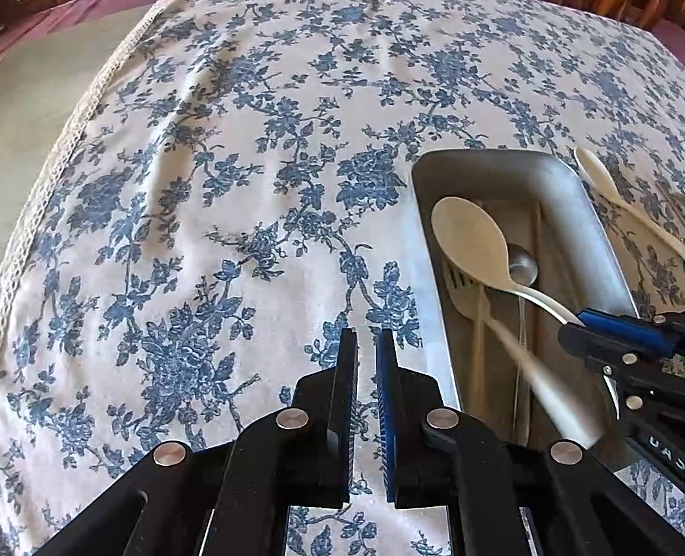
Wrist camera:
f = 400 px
<question>How much distance separates the camera from the tray at (498, 166)?</question>
<answer>about 25.2 centimeters</answer>
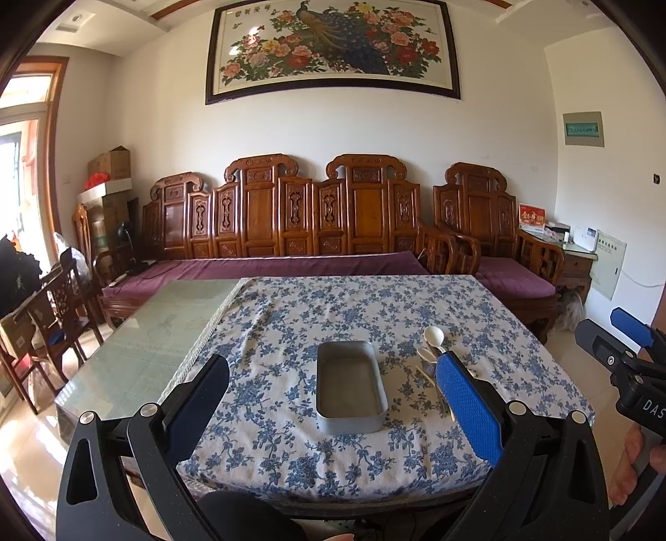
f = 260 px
<question>How much distance separates the camera from the carved wooden sofa at (291, 233)?</question>
<answer>about 163.0 centimeters</answer>
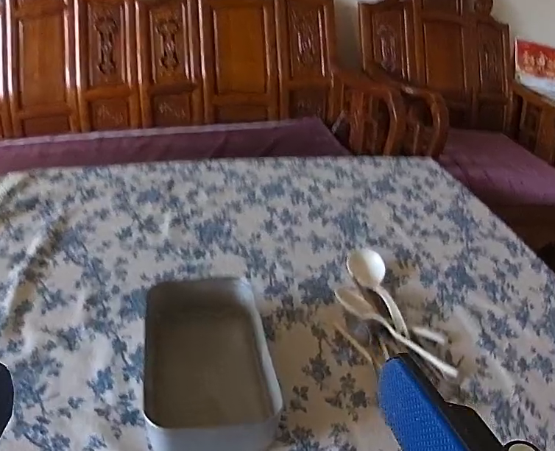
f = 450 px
<question>How much distance separates the camera from the spot at pixel (553, 376)?</question>
<answer>about 47.3 centimeters</answer>
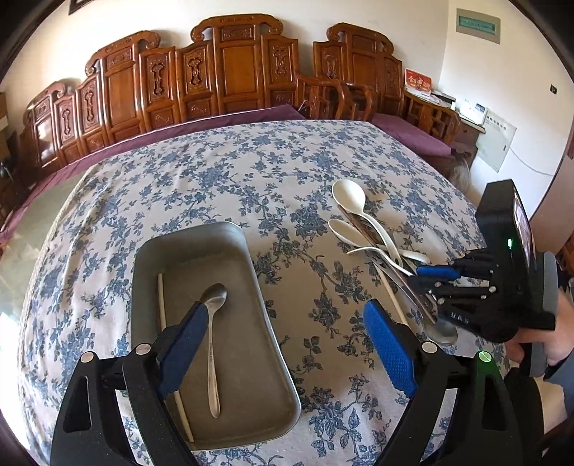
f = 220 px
<question>How much distance separates the camera from the purple seat cushion at (409, 134)?</question>
<answer>about 93.3 centimeters</answer>
